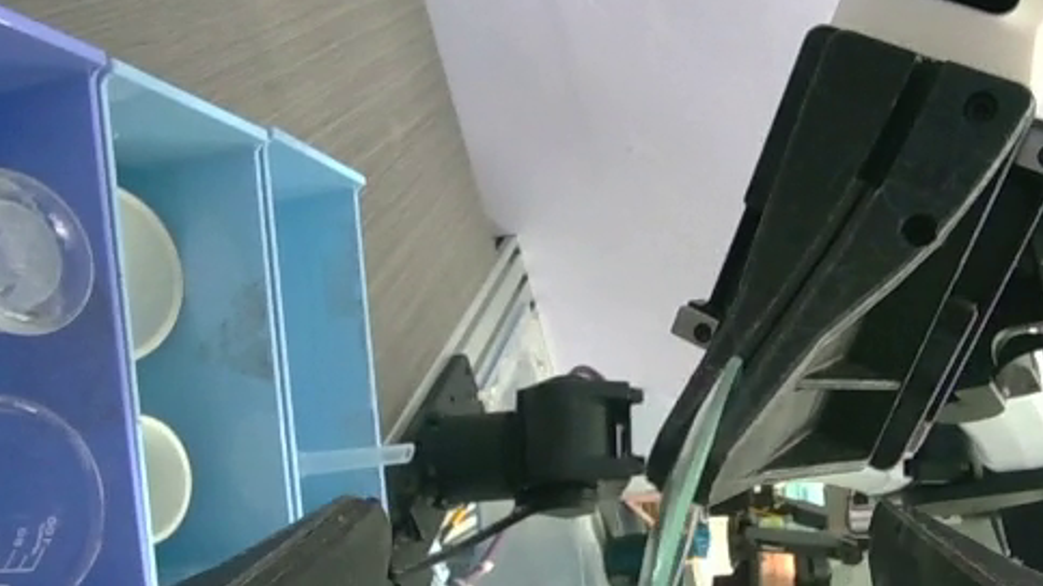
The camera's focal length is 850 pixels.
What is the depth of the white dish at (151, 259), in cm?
31.6
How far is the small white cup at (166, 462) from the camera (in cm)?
30.1
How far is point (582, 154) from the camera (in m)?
0.78
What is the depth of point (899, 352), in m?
0.22
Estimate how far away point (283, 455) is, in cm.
31.9
